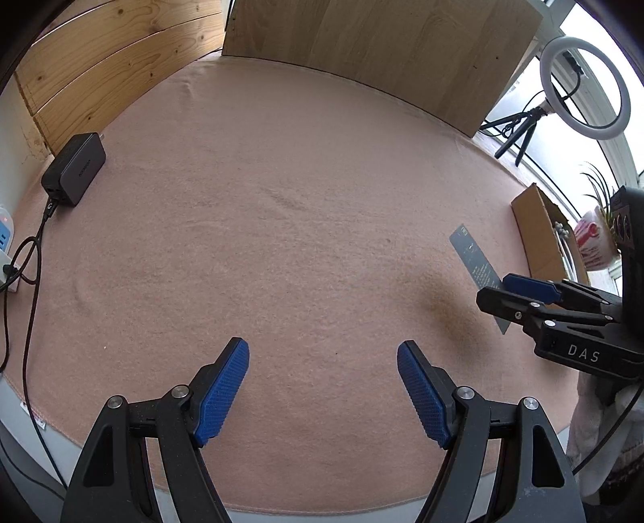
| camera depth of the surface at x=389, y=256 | 0.201 m |
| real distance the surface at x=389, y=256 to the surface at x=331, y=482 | 0.179 m |
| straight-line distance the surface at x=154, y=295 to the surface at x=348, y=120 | 0.294 m |
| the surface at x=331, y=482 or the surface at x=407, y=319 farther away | the surface at x=407, y=319 |
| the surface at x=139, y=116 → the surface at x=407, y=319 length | 0.372 m |
